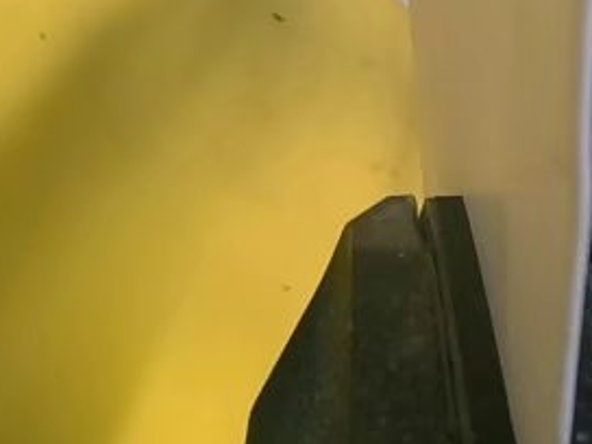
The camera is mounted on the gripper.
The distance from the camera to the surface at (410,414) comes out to 6 centimeters.
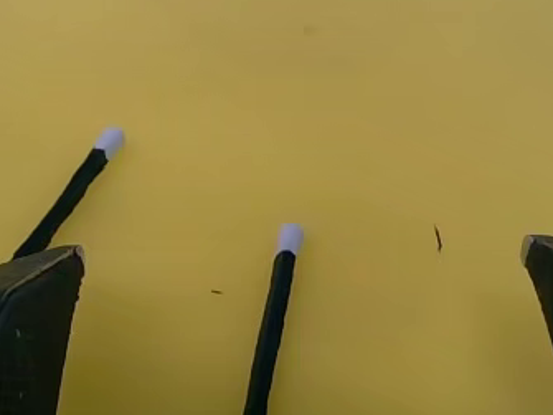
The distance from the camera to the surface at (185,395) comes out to 10 centimeters.
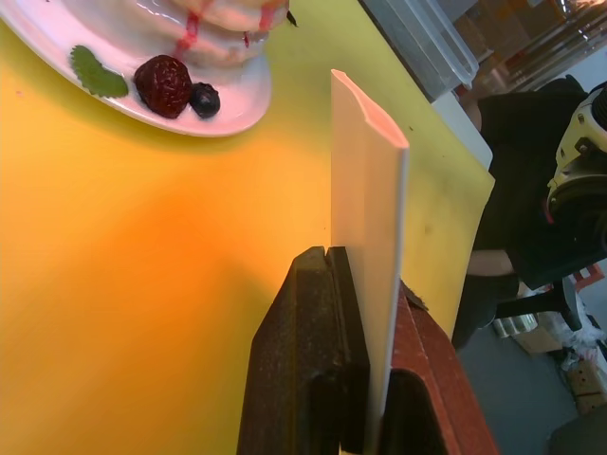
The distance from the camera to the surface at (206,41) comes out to 12 centimeters.
